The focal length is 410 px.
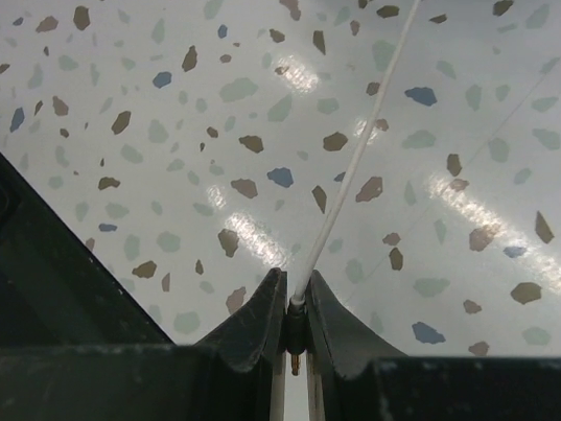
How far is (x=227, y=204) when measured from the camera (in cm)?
28.7

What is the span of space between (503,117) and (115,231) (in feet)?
0.90

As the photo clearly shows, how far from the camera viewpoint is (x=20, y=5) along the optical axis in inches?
14.32

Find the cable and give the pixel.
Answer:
[361, 144]

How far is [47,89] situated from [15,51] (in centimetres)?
5.1

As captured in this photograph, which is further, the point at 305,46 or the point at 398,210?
the point at 305,46

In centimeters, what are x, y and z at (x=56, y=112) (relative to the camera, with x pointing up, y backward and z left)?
(7.9, -34.1, 18.0)

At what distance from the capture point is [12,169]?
1.139 feet

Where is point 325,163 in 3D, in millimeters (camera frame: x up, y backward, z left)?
(30, -269, -29)

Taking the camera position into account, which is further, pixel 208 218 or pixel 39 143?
pixel 39 143

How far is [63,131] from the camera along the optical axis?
0.34 metres

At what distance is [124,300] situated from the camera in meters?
0.30

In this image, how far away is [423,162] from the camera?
0.25 m

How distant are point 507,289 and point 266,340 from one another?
0.655ft

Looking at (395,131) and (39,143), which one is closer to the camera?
(395,131)

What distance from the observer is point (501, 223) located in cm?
23.3

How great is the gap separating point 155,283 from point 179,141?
104 mm

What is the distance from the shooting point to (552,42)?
235mm
